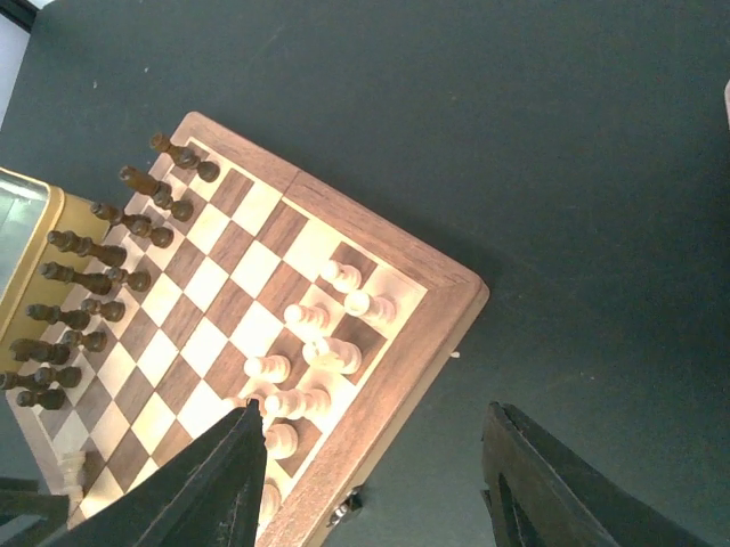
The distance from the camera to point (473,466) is nine inches.
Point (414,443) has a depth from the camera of nine inches.
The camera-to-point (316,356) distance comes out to eight inches.
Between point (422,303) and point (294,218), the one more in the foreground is point (422,303).
